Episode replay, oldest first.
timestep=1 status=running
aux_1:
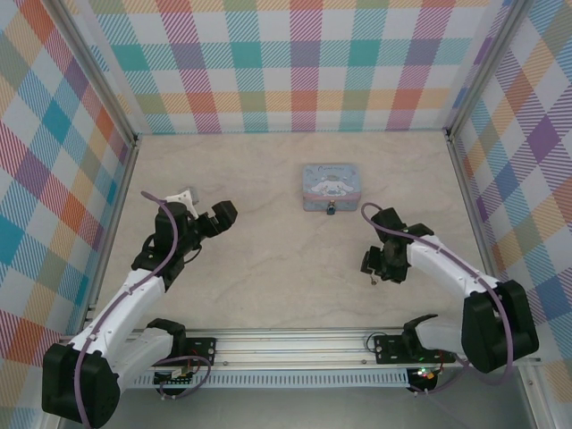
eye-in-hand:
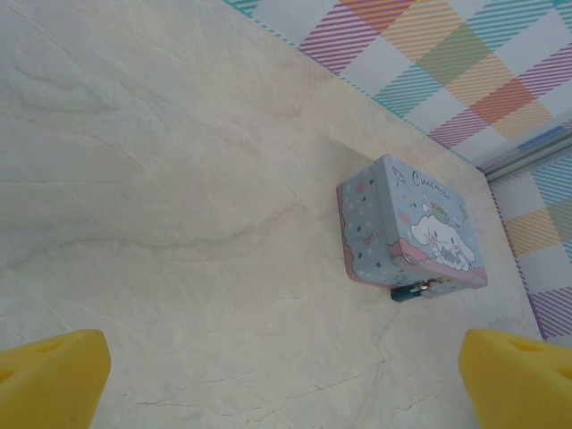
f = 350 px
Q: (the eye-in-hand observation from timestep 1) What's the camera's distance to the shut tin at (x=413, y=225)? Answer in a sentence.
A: The shut tin at (x=413, y=225) appears at a camera distance of 362mm.
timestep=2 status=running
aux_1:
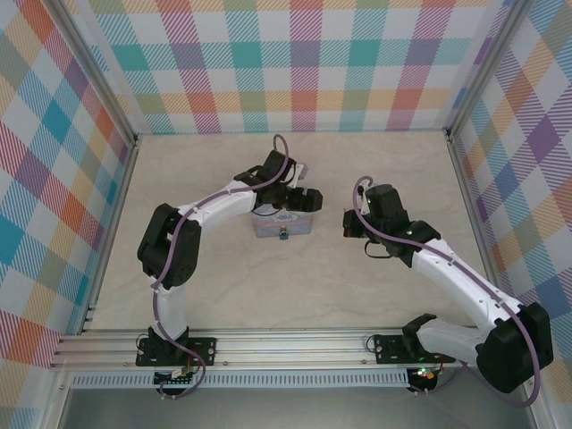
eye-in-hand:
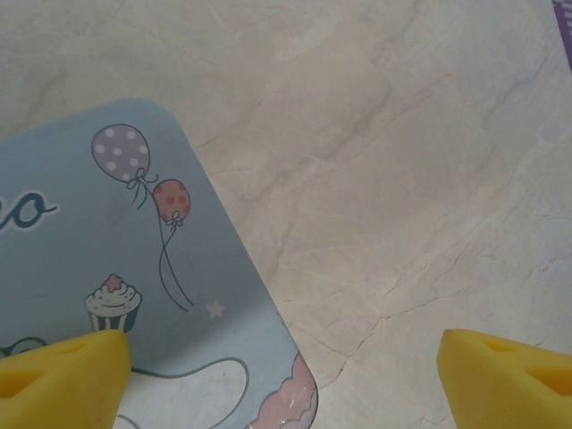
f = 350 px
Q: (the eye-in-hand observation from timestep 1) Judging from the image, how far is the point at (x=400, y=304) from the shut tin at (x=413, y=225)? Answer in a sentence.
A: The Euclidean distance from the point at (x=400, y=304) to the shut tin at (x=413, y=225) measures 114mm.
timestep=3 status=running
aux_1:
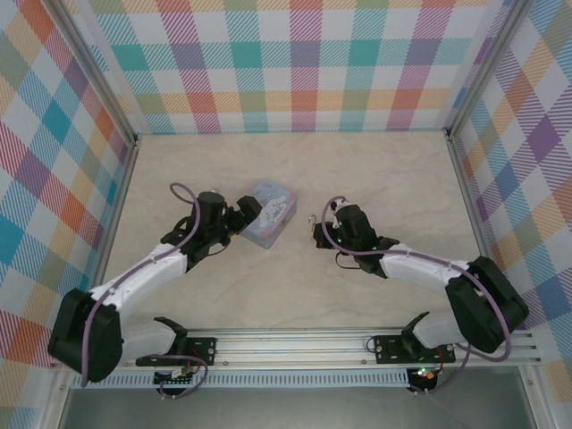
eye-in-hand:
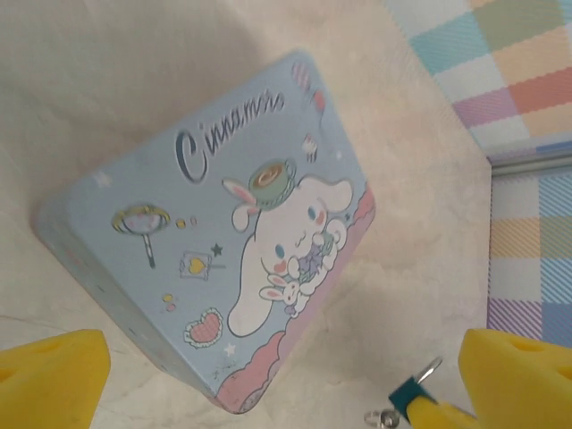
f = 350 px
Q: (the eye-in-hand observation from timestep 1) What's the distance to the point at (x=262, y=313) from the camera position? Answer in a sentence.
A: The depth of the point at (x=262, y=313) is 299mm.
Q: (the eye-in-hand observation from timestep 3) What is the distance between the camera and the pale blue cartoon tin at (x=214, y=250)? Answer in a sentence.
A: Looking through the camera, the pale blue cartoon tin at (x=214, y=250) is about 159mm away.
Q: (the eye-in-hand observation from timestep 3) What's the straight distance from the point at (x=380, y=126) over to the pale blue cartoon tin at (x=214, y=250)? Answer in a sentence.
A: Measured in 3D, the distance from the point at (x=380, y=126) to the pale blue cartoon tin at (x=214, y=250) is 335mm.
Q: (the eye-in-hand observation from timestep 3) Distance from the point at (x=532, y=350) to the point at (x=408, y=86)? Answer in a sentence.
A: Taking depth into account, the point at (x=408, y=86) and the point at (x=532, y=350) are 489mm apart.
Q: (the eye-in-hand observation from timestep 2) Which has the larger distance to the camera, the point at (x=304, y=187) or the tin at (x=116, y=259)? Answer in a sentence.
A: As for the point at (x=304, y=187) and the tin at (x=116, y=259), the farther away is the point at (x=304, y=187).
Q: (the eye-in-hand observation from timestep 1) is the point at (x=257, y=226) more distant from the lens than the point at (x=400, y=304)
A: Nope
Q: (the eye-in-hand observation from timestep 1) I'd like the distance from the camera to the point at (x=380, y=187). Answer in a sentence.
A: The camera sees the point at (x=380, y=187) at a depth of 373mm.
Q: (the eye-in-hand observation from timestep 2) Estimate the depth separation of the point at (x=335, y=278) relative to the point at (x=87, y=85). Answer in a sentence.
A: The additional distance from the camera to the point at (x=335, y=278), beyond the point at (x=87, y=85), is 61mm.
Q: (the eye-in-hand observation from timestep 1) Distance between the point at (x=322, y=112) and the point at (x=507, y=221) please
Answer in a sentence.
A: The distance separating the point at (x=322, y=112) and the point at (x=507, y=221) is roughly 599mm.
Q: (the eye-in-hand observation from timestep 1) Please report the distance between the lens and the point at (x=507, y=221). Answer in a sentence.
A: The distance between the camera and the point at (x=507, y=221) comes out to 818mm.
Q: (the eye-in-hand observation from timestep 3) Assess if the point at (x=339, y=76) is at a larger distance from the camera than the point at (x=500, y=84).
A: Nope
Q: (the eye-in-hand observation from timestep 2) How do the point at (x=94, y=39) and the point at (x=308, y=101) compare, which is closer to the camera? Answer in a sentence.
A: Between the point at (x=94, y=39) and the point at (x=308, y=101), the one that comes first in depth is the point at (x=94, y=39).
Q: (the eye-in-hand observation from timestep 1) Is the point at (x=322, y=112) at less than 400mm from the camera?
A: Nope
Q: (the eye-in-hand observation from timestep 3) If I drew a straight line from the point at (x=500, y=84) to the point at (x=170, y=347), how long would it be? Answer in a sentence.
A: The 3D distance between the point at (x=500, y=84) and the point at (x=170, y=347) comes to 662mm.
